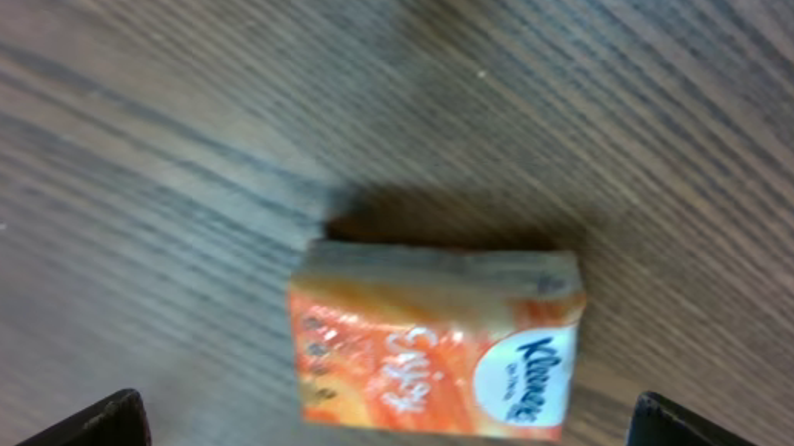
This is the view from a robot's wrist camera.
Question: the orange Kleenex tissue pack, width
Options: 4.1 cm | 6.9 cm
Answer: 6.9 cm

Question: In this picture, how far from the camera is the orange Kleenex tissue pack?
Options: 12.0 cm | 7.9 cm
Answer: 12.0 cm

